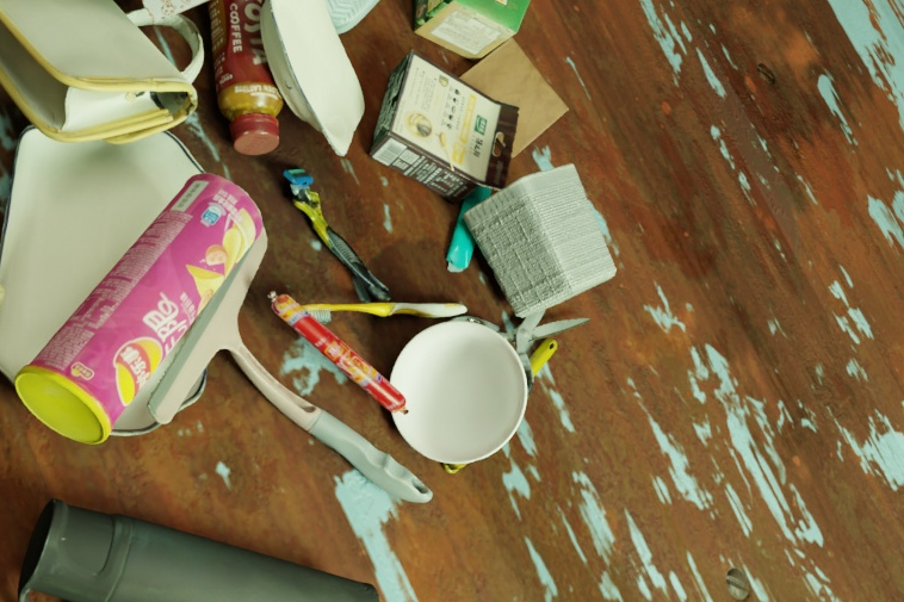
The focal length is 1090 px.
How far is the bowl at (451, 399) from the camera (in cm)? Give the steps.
Edge pixels: (461, 316), (461, 465)
Actual size across the view ≈ 12.6 cm
Size in pixels = 465 − 316 = 149 px
Distance = focal length × actual size / size in pixels = 1090 × 12.6 / 149 = 92.2 cm
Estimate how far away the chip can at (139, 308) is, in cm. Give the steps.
Edge pixels: (248, 195), (45, 425)
Actual size across the view ≈ 21.7 cm
Size in pixels = √((248 − 45)² + (425 − 195)²) = 307 px
Distance = focal length × actual size / size in pixels = 1090 × 21.7 / 307 = 77.0 cm
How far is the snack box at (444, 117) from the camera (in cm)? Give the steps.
Edge pixels: (382, 100), (508, 167)
Actual size across the view ≈ 13.7 cm
Size in pixels = √((508 − 382)² + (167 − 100)²) = 143 px
Distance = focal length × actual size / size in pixels = 1090 × 13.7 / 143 = 104.4 cm
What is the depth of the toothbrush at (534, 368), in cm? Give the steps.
Edge pixels: (554, 339), (449, 473)
Actual size across the view ≈ 15.4 cm
Size in pixels = √((554 − 449)² + (473 − 339)²) = 170 px
Distance = focal length × actual size / size in pixels = 1090 × 15.4 / 170 = 98.7 cm
